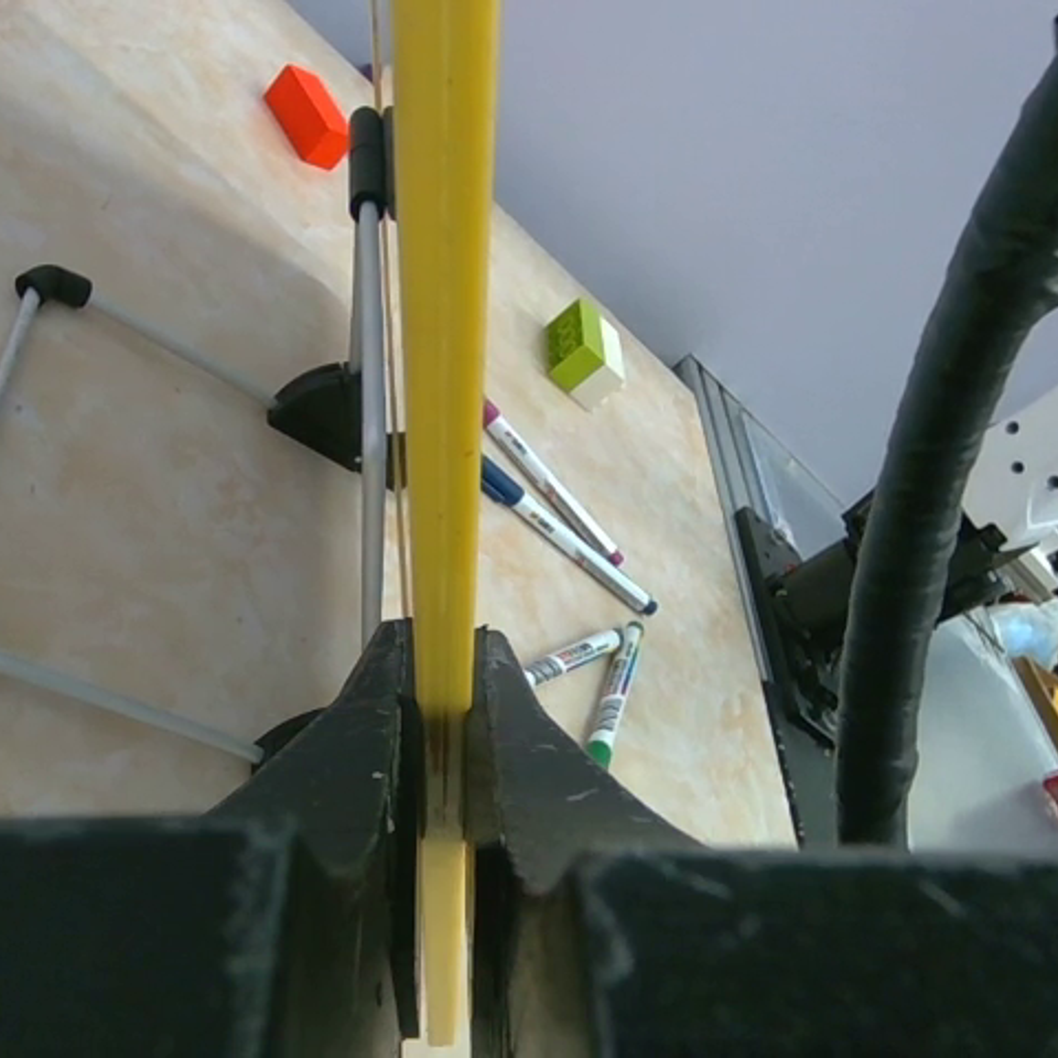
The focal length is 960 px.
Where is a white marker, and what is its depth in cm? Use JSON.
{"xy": [565, 505], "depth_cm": 50.2}
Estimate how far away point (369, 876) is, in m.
0.07
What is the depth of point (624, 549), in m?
0.54
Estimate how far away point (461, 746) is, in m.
0.11
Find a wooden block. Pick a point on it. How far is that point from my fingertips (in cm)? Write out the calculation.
Where the fingertips would meet: at (441, 653), depth ~ 14.9 cm
Wooden block: at (305, 109), depth ~ 52.2 cm
Forward = object depth - fingertip depth = 52.2 - 14.9 = 37.3 cm
Right of the fingertips ~ -7.5 cm
Down from the fingertips ~ -25.1 cm
Total distance = sqrt(forward**2 + right**2 + down**2) = sqrt(37.3**2 + (-7.5)**2 + (-25.1)**2) = 45.6 cm
